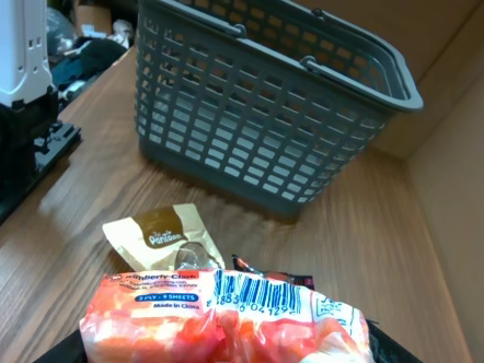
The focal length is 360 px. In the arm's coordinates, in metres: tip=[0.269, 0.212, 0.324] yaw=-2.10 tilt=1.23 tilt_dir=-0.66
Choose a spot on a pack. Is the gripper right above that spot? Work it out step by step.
Pack: at (212, 334)
Going straight down, the gripper lands at: (230, 326)
Offset right in the picture ≈ -0.010 m
Offset up in the picture ≈ -0.009 m
Picture right, in the arm's axes = (cos(yaw), sin(yaw)) = (cos(-2.10), sin(-2.10)) = (-0.505, -0.863)
Picture up, in the arm's axes = (-sin(yaw), cos(yaw)) = (0.863, -0.505)
Move = offset right × picture right + offset up × picture up = -0.010 × (-0.505, -0.863) + (-0.009) × (0.863, -0.505) = (-0.003, 0.013) m
Target = tip + move = (0.269, 0.212) + (-0.003, 0.013) = (0.266, 0.225) m
Distance to move = √((-0.003)² + 0.013²) = 0.013 m
Lined up (within 0.02 m)? 0.013 < 0.02, so yes
